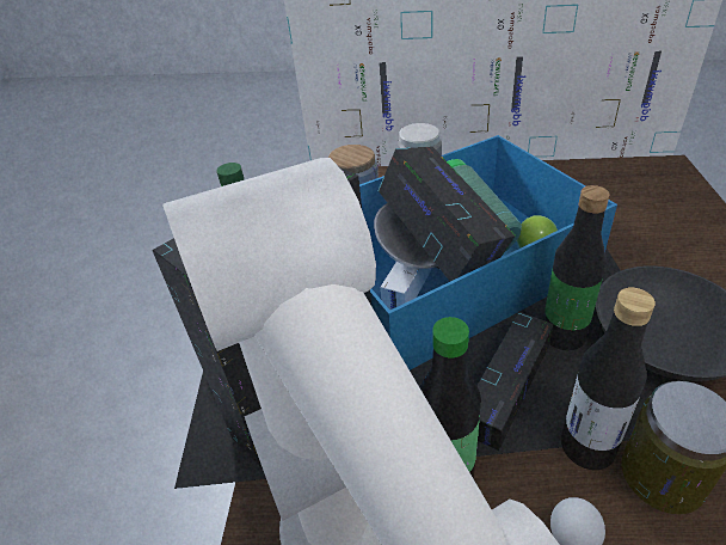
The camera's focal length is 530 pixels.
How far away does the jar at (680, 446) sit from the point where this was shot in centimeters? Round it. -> 47
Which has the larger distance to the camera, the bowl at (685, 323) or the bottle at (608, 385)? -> bowl
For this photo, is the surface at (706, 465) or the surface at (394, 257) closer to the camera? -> surface at (706, 465)
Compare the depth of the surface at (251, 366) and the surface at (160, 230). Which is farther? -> surface at (160, 230)
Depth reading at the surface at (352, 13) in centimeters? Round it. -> 95
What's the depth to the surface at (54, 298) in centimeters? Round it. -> 185
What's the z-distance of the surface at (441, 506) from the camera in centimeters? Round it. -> 29
